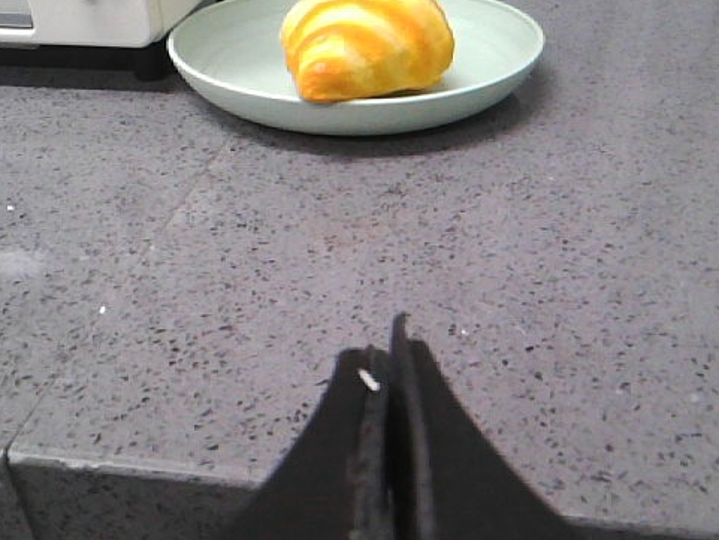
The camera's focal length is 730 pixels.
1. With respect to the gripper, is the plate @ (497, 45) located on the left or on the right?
right
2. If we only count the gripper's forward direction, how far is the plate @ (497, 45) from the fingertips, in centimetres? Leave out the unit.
32.2
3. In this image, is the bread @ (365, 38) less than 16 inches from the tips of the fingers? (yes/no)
yes
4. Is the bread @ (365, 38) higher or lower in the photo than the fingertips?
higher
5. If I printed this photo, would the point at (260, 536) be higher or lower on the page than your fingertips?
lower
